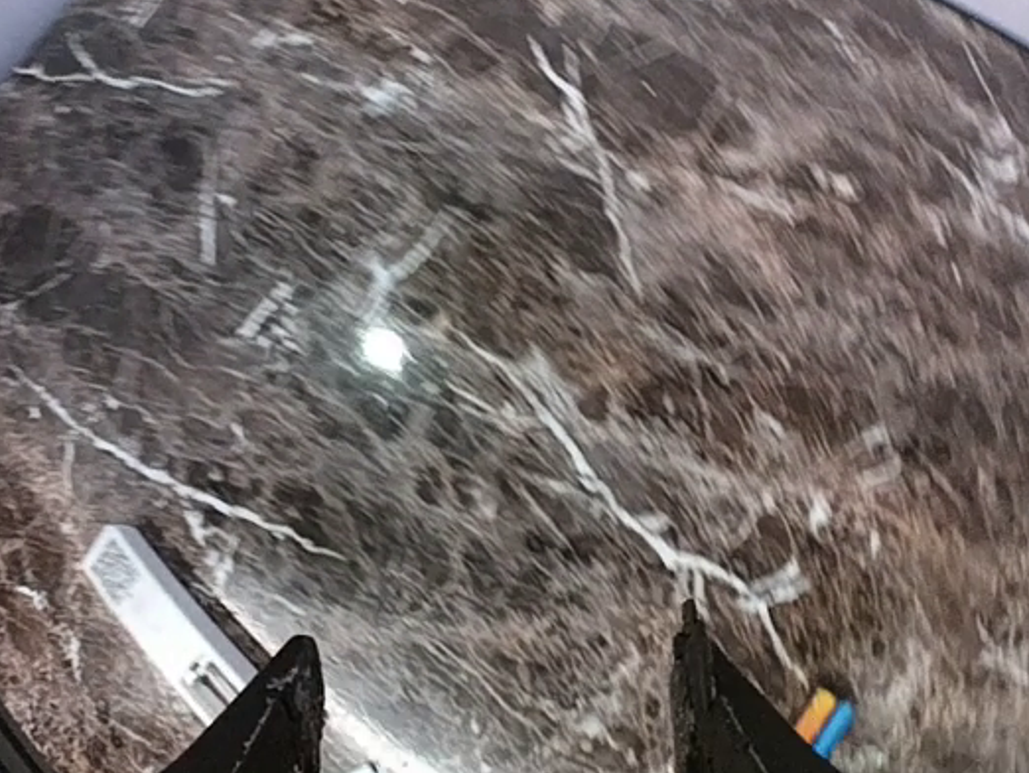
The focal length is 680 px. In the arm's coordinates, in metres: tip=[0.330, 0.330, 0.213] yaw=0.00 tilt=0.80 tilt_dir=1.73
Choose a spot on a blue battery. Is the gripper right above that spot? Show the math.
Blue battery: pixel (838, 724)
Spot straight below the gripper: (572, 595)
Gap right in the picture ≈ 0.117 m
Gap up in the picture ≈ -0.069 m
Picture right, in the arm's axes = (cos(yaw), sin(yaw)) = (cos(0.00), sin(0.00)) = (1.000, 0.000)
Picture up, in the arm's axes = (-sin(yaw), cos(yaw)) = (0.000, 1.000)
Move = gap right × picture right + gap up × picture up = 0.117 × (1.000, 0.000) + (-0.069) × (0.000, 1.000) = (0.117, -0.069) m
Target = tip + move = (0.330, 0.330) + (0.117, -0.069) = (0.447, 0.261) m
Distance to move = √(0.117² + (-0.069)²) = 0.136 m
Lined up (within 0.02 m)? 0.136 ≥ 0.02, so no
